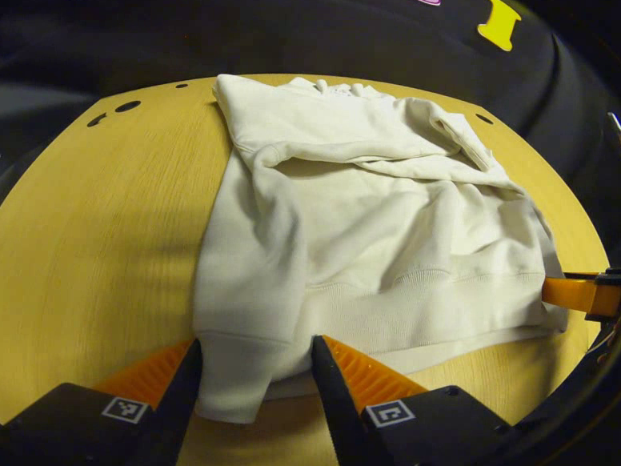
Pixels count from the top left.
which one closer to camera, the cream sweatshirt at (378, 247) or the sleeve cuff at (234, 379)?
=> sleeve cuff
Determine whether pixel (446, 363) or pixel (114, 217) is closer to the camera.
=> pixel (446, 363)
Is it the case that pixel (310, 170) lies farther from the camera than pixel (117, 80)?
=> No.
Tell me whether the wooden table at (74, 247) is closer to the camera than pixel (247, 43).
=> Yes.
Depth reading at pixel (216, 194)? (Unit: m) A rough figure will do. Digits only.
=> 0.21
What's the camera depth reading for pixel (373, 273)? (Unit: m) A rough figure will do. Digits only.
=> 0.17
dist the wooden table at (74, 247) to pixel (117, 80)? (Unit: m) A rough figure will do. Digits only.
=> 0.51
distance from the sleeve cuff at (234, 379) to the cream sweatshirt at (378, 247)? (Unit: m) A rough figure will do. Digits only.
=> 0.14
